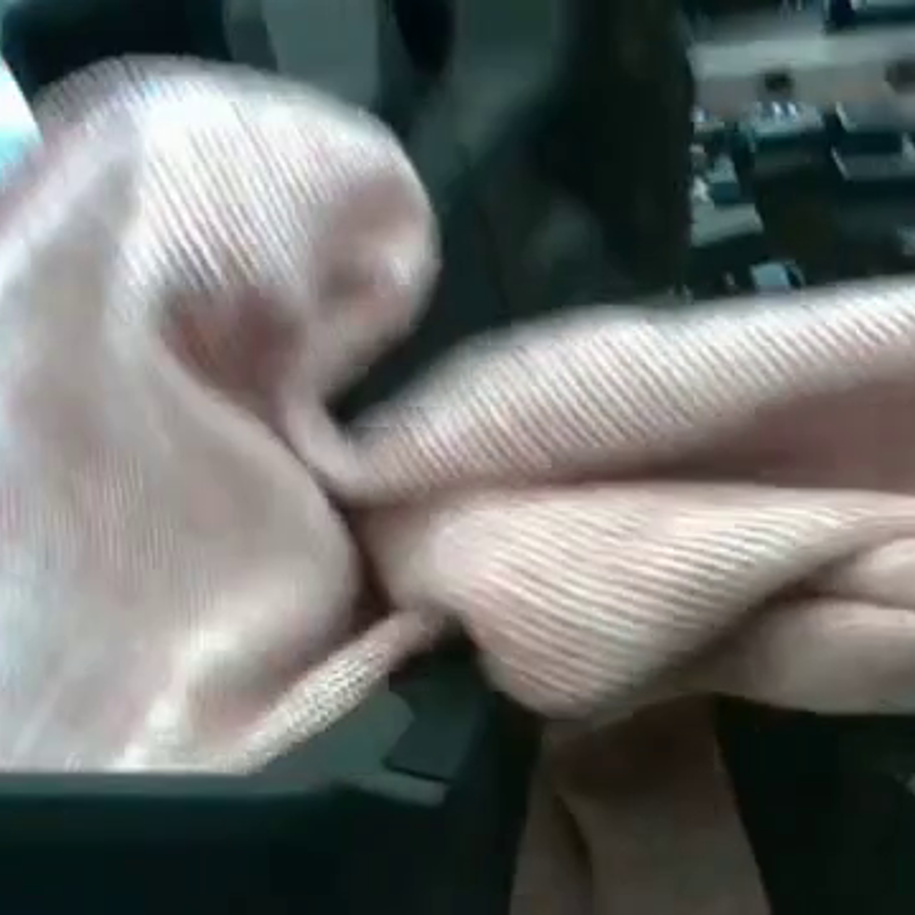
Aligning the TCP with the pink garment at (865,499) requires a shift to the right.
To bring the jaws onto the pink garment at (865,499) vertically in the wrist view, the gripper should travel 28 millimeters up.
